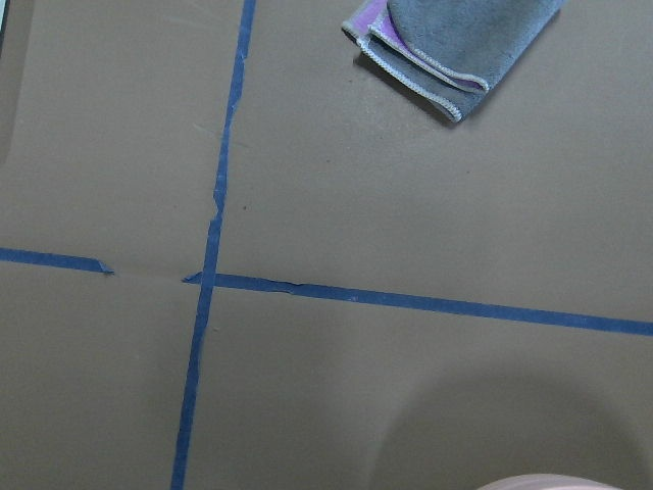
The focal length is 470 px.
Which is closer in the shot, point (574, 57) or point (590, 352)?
point (590, 352)

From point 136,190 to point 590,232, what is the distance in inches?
13.79

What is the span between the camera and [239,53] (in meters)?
0.38

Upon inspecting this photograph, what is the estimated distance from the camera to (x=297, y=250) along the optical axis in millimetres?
361

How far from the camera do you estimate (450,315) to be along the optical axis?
353mm

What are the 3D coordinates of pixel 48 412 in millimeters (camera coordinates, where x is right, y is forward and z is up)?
(-210, 354, -127)

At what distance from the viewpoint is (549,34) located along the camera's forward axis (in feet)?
1.22

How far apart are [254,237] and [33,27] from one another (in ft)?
0.84

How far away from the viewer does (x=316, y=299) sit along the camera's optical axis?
357 mm

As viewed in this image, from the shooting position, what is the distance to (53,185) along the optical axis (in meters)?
0.37

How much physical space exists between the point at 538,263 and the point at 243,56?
281mm

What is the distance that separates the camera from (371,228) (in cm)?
36.1

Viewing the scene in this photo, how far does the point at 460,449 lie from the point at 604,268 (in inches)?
6.77

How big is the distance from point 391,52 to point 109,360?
319 mm

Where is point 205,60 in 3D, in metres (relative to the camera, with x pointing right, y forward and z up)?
(-0.098, 0.379, 0.147)

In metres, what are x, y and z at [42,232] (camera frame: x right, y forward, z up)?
(-0.223, 0.368, 0.009)

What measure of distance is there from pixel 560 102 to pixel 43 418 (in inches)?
18.23

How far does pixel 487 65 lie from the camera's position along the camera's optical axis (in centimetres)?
35.1

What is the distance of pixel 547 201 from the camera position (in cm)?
36.0

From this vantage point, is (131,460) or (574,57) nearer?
(131,460)
